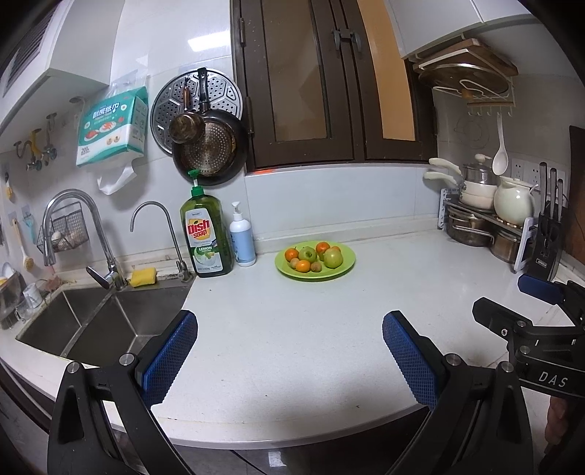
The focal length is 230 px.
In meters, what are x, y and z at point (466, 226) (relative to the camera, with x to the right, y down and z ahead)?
(0.608, -0.077, 0.595)

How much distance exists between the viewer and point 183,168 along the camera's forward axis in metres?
0.567

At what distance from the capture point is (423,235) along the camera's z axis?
73.9cm

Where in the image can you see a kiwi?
(315,267)

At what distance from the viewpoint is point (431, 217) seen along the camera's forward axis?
759 mm

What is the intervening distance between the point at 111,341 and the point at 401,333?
80.9cm

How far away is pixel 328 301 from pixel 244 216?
0.381 metres

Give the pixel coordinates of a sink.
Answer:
(91, 322)

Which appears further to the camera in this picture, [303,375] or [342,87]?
[342,87]

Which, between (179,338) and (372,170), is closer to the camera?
(179,338)

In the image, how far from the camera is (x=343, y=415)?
0.229 meters

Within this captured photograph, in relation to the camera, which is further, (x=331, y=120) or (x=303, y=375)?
(x=331, y=120)

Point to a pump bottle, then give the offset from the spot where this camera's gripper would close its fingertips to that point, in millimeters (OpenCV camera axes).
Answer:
(242,241), offset (-131, -54, 486)

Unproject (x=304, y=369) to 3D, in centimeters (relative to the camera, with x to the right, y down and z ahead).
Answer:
(2.2, 18.7, 31.1)

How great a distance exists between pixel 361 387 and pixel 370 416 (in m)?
0.051

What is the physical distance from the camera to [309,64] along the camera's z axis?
0.581 metres

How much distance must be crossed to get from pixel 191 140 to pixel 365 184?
0.551 m

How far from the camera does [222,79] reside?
1.644 ft

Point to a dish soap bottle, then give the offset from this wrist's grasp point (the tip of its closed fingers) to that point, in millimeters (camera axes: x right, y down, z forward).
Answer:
[207,234], offset (-216, -72, 429)

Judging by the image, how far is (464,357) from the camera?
257mm

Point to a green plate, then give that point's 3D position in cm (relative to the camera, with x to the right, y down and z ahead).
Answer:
(346,269), at (14.1, 5.1, 54.9)

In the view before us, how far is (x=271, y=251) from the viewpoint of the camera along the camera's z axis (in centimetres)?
72.8
